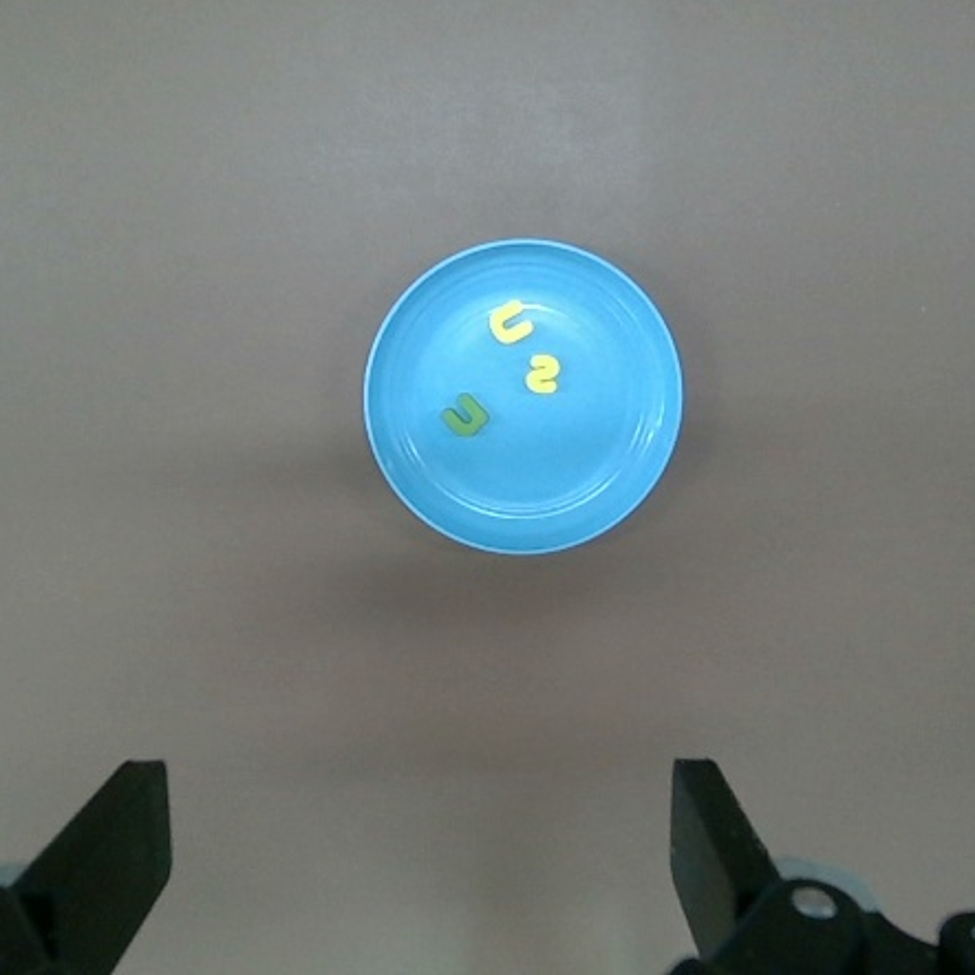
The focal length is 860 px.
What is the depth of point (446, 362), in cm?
54.0
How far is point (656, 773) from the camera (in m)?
0.608
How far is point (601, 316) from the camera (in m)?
0.531
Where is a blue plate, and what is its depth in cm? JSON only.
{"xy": [521, 400], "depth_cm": 54.6}
